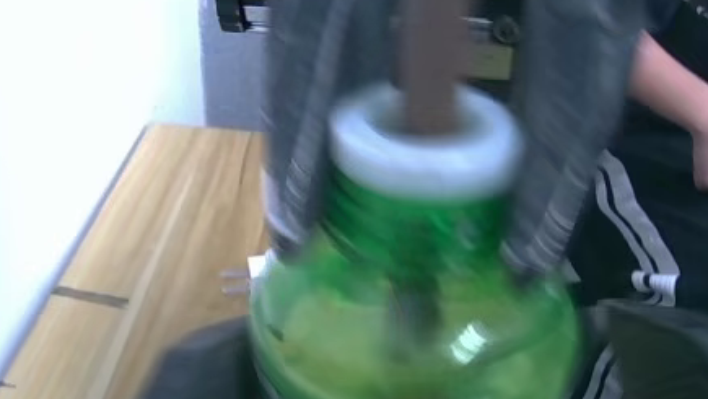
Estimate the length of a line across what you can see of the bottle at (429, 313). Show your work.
Real size: about 4.3 cm
Edge pixels: (252, 306), (577, 319)
Size in the image = sqrt((577 - 252)^2 + (319 - 306)^2) = 325 px
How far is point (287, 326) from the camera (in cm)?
8.1
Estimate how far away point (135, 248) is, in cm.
43.6
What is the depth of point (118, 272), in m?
0.42
